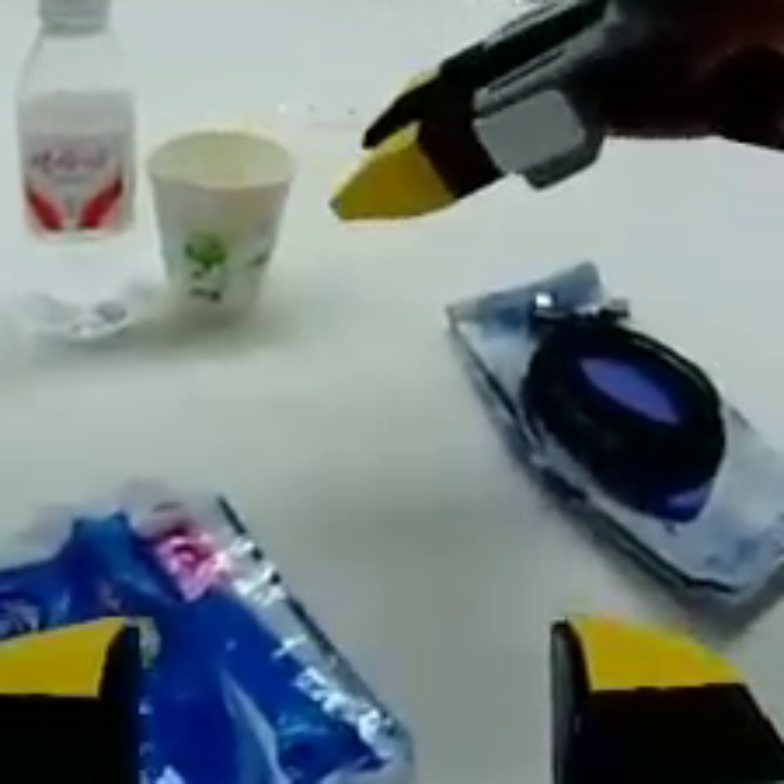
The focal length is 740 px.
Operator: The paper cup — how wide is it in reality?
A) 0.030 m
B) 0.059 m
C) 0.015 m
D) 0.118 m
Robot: B
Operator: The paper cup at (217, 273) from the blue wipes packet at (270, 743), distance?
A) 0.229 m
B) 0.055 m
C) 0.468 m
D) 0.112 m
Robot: A
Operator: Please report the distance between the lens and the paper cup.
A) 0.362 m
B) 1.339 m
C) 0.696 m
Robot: A
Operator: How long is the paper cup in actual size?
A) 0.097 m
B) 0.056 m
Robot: A
